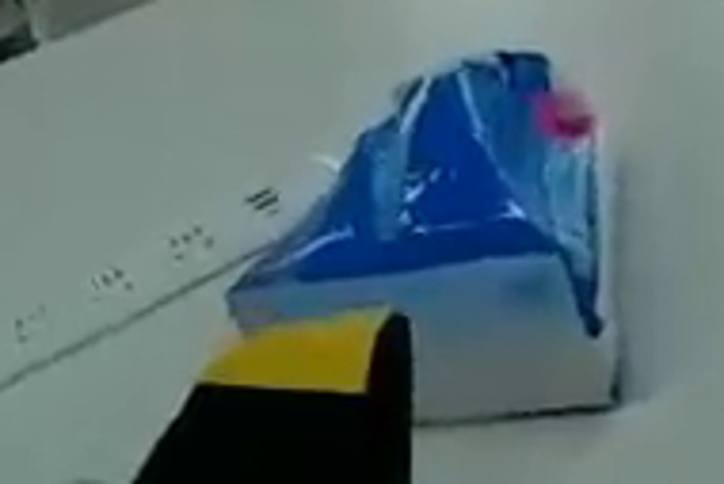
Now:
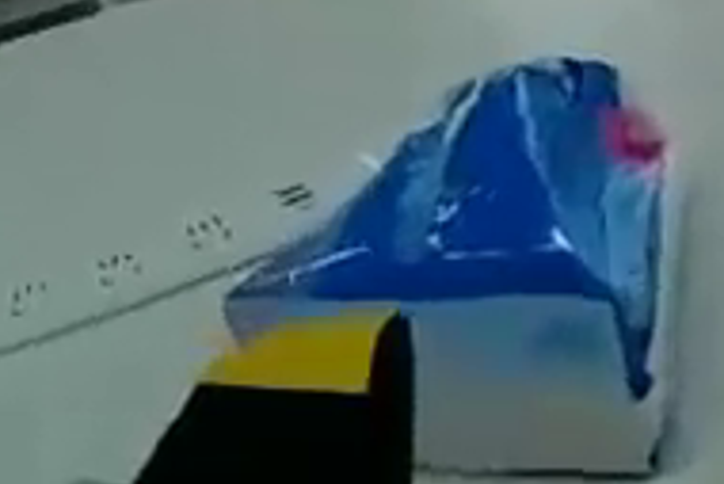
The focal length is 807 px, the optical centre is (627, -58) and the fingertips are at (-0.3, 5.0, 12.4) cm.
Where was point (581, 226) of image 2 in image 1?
[529, 197]
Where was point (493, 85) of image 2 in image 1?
[439, 81]
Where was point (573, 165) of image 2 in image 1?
[518, 145]
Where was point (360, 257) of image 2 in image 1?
[343, 240]
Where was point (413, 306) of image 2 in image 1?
[397, 284]
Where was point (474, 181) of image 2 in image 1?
[434, 164]
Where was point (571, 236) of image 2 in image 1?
[523, 205]
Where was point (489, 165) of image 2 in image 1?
[445, 150]
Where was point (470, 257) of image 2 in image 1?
[438, 229]
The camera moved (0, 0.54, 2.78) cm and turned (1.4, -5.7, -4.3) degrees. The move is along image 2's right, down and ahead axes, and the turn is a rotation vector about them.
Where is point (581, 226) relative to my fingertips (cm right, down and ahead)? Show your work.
Same point in image 1: (529, 197)
Lens distortion: too large to triangulate
Estimated depth ≈ 18.4 cm
Right of the camera ≈ -1.1 cm
Down from the camera ≈ 6.8 cm
From the fingertips = (right, down, depth) − fingertips = (-1.1, 6.8, 18.4) − (-0.3, 5.0, 12.4) = (-0.8, 1.8, 6.0) cm
Between the fingers? no
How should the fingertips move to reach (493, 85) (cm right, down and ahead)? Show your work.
Same point in image 1: (439, 81)
Lens distortion: too large to triangulate
Estimated depth ≈ 23.9 cm
Right of the camera = (x − centre x) × depth ÷ focal length = (493 − 627) × 23.9 ÷ 807 = -4.0 cm
Down from the camera = (y − centre y) × depth ÷ focal length = (85 − (-58)) × 23.9 ÷ 807 = 4.2 cm
From the fingertips = (right, down, depth) − fingertips = (-4.0, 4.2, 23.9) − (-0.3, 5.0, 12.4) = (-3.7, -0.8, 11.5) cm
Between the fingers? no
